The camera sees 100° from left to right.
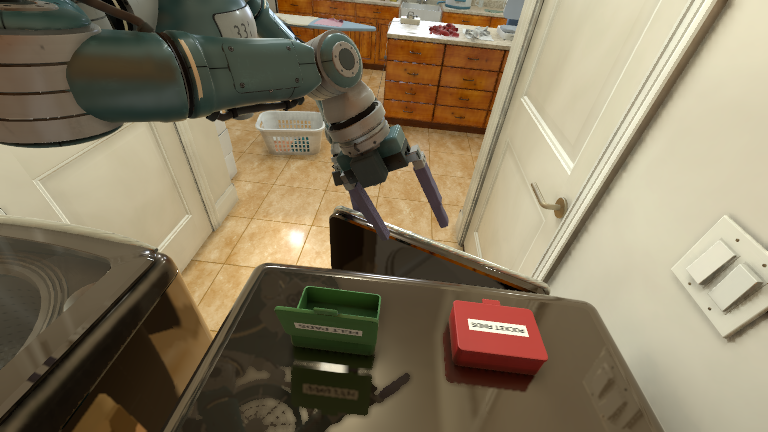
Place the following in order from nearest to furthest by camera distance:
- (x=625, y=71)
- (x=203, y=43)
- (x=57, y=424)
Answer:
(x=203, y=43), (x=57, y=424), (x=625, y=71)

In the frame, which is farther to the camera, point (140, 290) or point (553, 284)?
point (553, 284)

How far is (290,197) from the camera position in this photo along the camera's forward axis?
8.018ft

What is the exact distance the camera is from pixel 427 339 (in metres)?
0.528

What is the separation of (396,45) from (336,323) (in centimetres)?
308.1

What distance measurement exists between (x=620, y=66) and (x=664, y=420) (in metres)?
0.756

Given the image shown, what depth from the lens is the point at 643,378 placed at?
580 mm

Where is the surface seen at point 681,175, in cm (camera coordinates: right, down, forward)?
(50.8, -6.9, 55.1)

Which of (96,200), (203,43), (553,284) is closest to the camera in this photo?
(203,43)

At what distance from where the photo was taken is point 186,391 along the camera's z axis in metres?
0.437

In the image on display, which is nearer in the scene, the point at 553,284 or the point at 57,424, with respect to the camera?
the point at 57,424

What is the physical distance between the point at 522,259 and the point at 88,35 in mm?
1282

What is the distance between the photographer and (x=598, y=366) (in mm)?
514

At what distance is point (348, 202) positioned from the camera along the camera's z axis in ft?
8.039

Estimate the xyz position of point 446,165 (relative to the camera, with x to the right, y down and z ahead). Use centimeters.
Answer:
(57.6, -46.5, 297.4)

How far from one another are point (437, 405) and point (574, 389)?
21.2cm

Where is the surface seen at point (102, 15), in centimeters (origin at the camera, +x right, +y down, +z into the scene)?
(-32.2, -23.0, 37.0)

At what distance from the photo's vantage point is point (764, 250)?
0.413 m

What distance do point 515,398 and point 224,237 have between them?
202.7 centimetres

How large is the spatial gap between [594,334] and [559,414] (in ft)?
0.595

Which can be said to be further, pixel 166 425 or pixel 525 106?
pixel 525 106

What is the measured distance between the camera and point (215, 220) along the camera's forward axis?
2098mm

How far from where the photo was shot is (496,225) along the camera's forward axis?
60.97 inches
